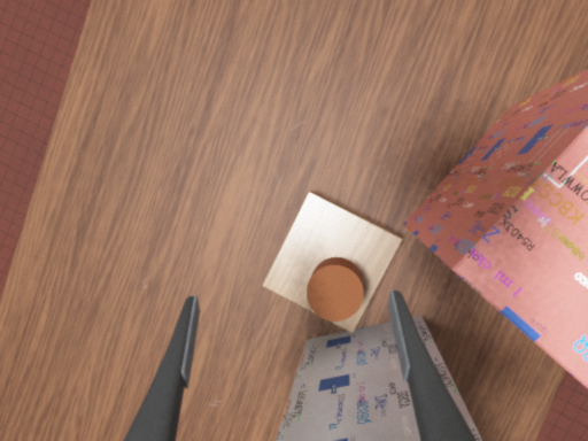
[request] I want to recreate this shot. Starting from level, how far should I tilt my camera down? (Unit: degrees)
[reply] 82
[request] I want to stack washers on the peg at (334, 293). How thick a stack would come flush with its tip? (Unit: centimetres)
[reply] 3.2
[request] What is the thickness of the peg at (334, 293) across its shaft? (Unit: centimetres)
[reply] 3.2
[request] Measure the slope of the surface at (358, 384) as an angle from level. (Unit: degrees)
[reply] 90
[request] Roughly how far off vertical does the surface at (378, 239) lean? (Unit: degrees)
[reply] 90
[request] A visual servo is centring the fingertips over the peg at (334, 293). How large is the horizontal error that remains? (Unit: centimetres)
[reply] 2.8
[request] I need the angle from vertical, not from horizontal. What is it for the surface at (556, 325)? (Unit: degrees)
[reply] 90
